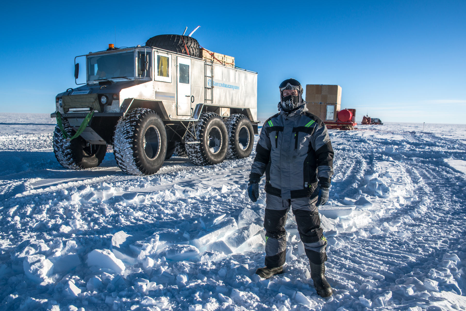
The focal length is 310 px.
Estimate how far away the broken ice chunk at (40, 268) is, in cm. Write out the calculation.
Opposite edges: (23, 267), (53, 267)
Physical span ≈ 25.3 cm
Apparent span = 53 − 23 = 30 px
Distance from the camera = focal length × physical span ÷ apparent span = 310 × 25.3 ÷ 30 = 261.4 cm
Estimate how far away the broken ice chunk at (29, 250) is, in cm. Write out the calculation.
Opposite edges: (10, 257), (46, 244)
Physical span ≈ 35.7 cm
Apparent span = √((46 − 10)² + (257 − 244)²) = 38 px
Distance from the camera = focal length × physical span ÷ apparent span = 310 × 35.7 ÷ 38 = 291.2 cm
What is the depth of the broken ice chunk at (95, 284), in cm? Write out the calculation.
Opposite edges: (86, 286), (101, 280)
Physical span ≈ 13.0 cm
Apparent span = √((101 − 86)² + (286 − 280)²) = 16 px
Distance from the camera = focal length × physical span ÷ apparent span = 310 × 13.0 ÷ 16 = 251.9 cm
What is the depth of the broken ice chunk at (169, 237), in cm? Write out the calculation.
Opposite edges: (153, 233), (188, 243)
Physical span ≈ 39.6 cm
Apparent span = √((188 − 153)² + (243 − 233)²) = 36 px
Distance from the camera = focal length × physical span ÷ apparent span = 310 × 39.6 ÷ 36 = 341.0 cm
